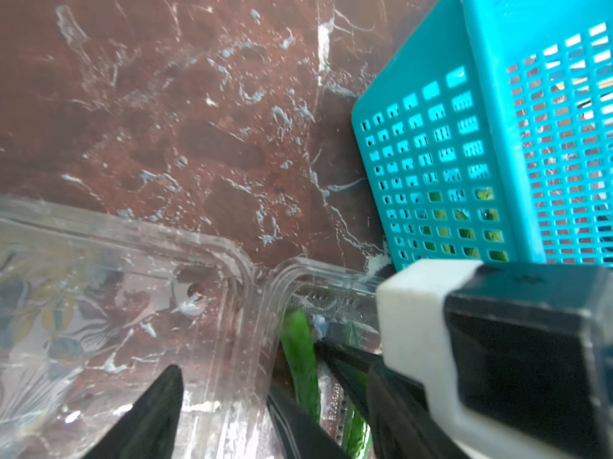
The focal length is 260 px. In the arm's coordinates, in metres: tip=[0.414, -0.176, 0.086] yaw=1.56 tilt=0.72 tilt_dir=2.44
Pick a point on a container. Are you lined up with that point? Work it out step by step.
Container: pixel (58, 300)
Going straight down, the gripper lands at: (218, 325)
Gap right in the picture ≈ -0.075 m
Gap up in the picture ≈ 0.020 m
Picture right, in the arm's axes = (cos(yaw), sin(yaw)) = (cos(1.56), sin(1.56)) = (0.011, 1.000)
Picture up, in the arm's axes = (-sin(yaw), cos(yaw)) = (-1.000, 0.011)
Move = gap right × picture right + gap up × picture up = -0.075 × (0.011, 1.000) + 0.020 × (-1.000, 0.011) = (-0.021, -0.075) m
New position = tip + move = (0.414, -0.176) + (-0.021, -0.075) = (0.393, -0.251) m
Length of the move = √((-0.021)² + (-0.075)²) = 0.078 m
Lined up (within 0.02 m)? 0.078 ≥ 0.02, so no
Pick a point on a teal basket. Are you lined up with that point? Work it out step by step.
Teal basket: pixel (497, 118)
Going straight down, the gripper lands at: (218, 325)
Gap right in the picture ≈ 0.075 m
Gap up in the picture ≈ 0.090 m
Picture right, in the arm's axes = (cos(yaw), sin(yaw)) = (cos(1.56), sin(1.56)) = (0.011, 1.000)
Picture up, in the arm's axes = (-sin(yaw), cos(yaw)) = (-1.000, 0.011)
Move = gap right × picture right + gap up × picture up = 0.075 × (0.011, 1.000) + 0.090 × (-1.000, 0.011) = (-0.089, 0.076) m
New position = tip + move = (0.414, -0.176) + (-0.089, 0.076) = (0.325, -0.100) m
Length of the move = √((-0.089)² + 0.076²) = 0.117 m
Lined up (within 0.02 m)? 0.117 ≥ 0.02, so no
